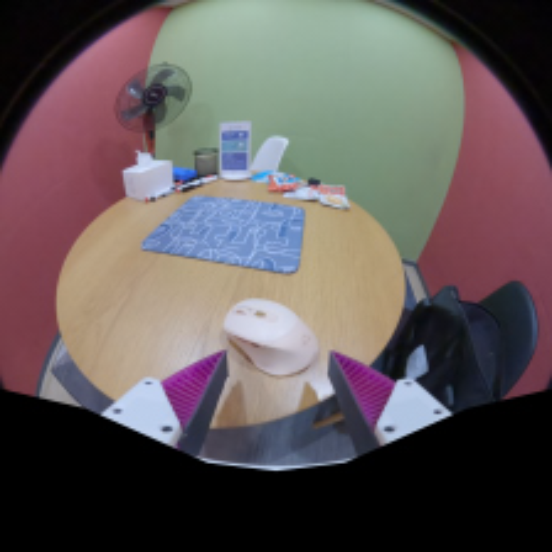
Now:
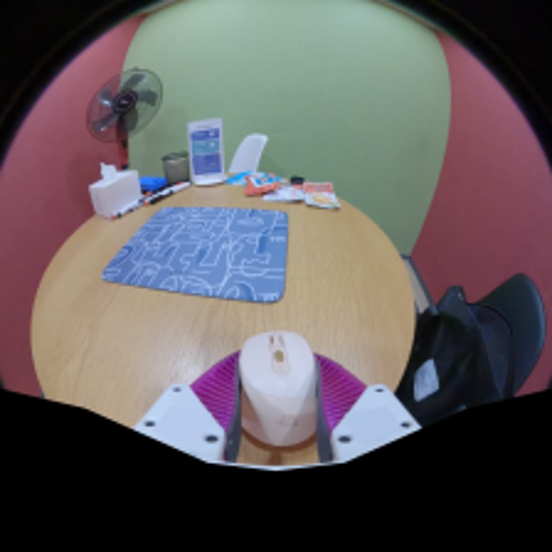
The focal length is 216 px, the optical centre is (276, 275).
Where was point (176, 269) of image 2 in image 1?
[211, 244]
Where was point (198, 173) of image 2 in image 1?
[226, 169]
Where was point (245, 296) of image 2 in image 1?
[268, 267]
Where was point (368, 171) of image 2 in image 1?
[381, 178]
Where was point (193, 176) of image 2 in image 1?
[221, 171]
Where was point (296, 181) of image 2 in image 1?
[313, 182]
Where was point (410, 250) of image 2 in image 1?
[417, 257]
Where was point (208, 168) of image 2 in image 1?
[235, 165]
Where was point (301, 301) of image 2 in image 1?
[312, 275]
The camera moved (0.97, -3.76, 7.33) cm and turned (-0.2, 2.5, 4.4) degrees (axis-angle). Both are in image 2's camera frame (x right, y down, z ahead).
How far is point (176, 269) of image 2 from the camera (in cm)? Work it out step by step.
Match in image 1: (211, 244)
Lens distortion: too large to triangulate
Depth by eye ~ 29.1 cm
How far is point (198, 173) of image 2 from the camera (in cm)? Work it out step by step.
Match in image 1: (226, 169)
Lens distortion: too large to triangulate
Depth by eye ~ 54.7 cm
